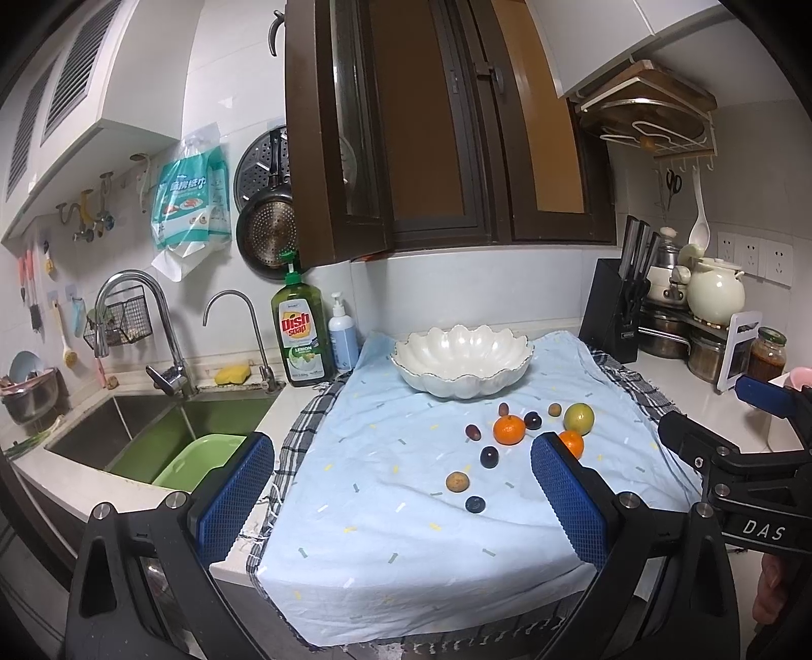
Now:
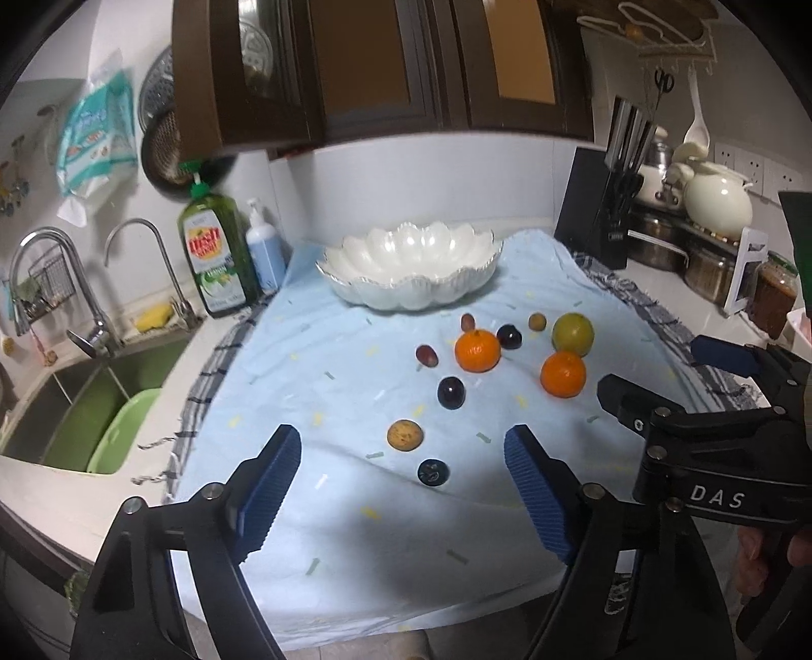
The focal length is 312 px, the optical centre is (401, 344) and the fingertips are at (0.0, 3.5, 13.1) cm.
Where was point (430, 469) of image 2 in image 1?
[474, 501]
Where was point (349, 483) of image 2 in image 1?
[419, 508]
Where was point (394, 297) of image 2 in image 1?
[451, 389]
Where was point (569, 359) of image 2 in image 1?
[572, 436]
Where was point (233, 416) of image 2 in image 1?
[327, 463]
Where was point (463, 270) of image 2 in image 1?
[503, 371]
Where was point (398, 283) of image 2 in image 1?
[456, 379]
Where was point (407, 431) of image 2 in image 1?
[460, 478]
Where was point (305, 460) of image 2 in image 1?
[387, 493]
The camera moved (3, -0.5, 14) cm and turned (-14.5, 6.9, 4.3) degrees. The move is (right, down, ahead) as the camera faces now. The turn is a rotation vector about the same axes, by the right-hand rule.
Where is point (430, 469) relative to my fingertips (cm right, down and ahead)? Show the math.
In image 1: (474, 501)
Lens distortion: too large to triangulate
Depth ≈ 21.7 cm
Right of the camera ≈ 2.1 cm
Down from the camera ≈ 9.2 cm
Offset = (right, down, depth) − fingertips = (2.1, 9.2, 21.7) − (0.0, 3.5, 13.1) = (2.1, 5.7, 8.6) cm
Between the fingers? no
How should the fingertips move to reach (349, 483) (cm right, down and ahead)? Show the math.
In image 1: (419, 508)
Lens distortion: too large to triangulate
Depth ≈ 21.8 cm
Right of the camera ≈ -4.0 cm
Down from the camera ≈ 10.5 cm
Offset = (right, down, depth) − fingertips = (-4.0, 10.5, 21.8) − (0.0, 3.5, 13.1) = (-4.0, 7.0, 8.7) cm
Between the fingers? no
